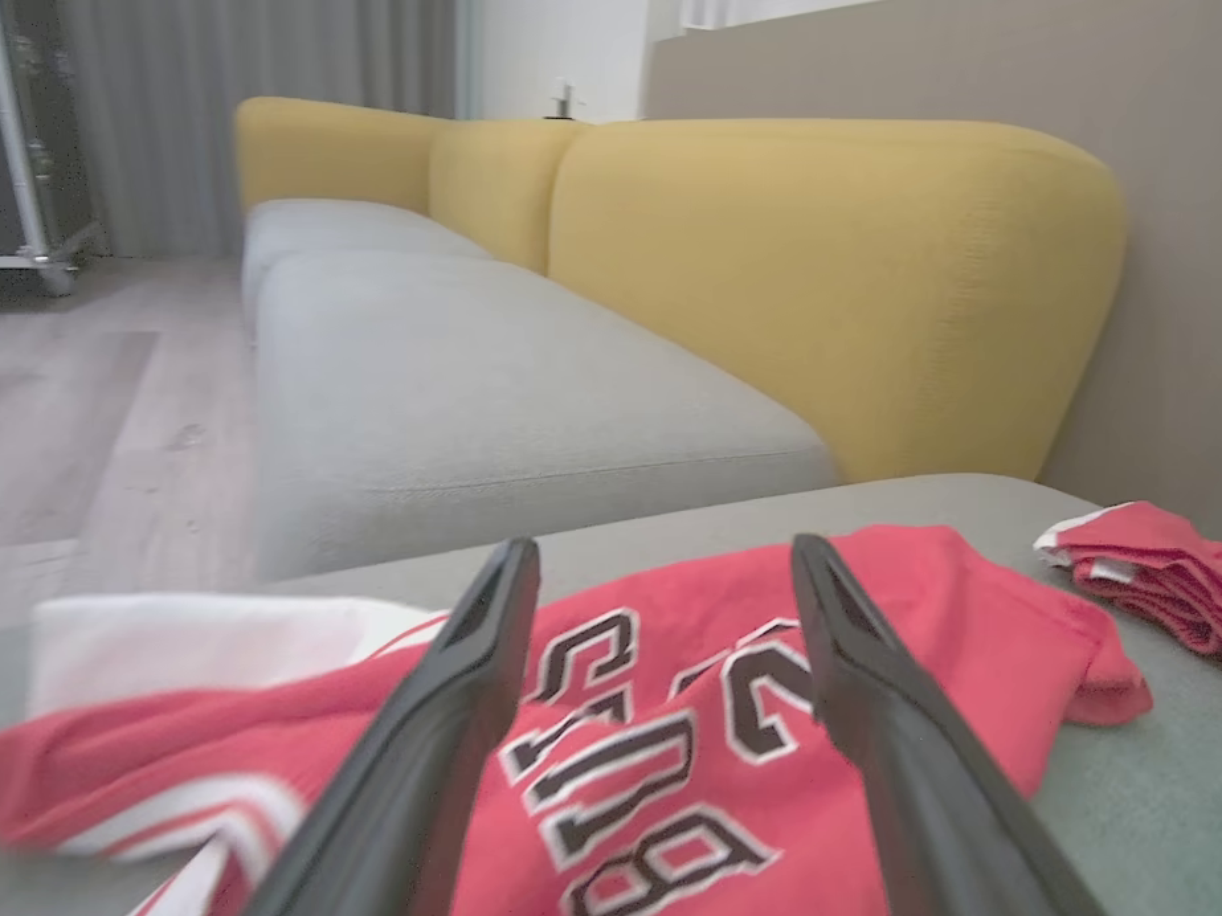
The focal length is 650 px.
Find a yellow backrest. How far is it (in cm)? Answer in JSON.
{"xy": [875, 260], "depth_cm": 71.3}
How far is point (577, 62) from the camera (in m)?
1.904
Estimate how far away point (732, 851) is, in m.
0.197
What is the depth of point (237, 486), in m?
1.078
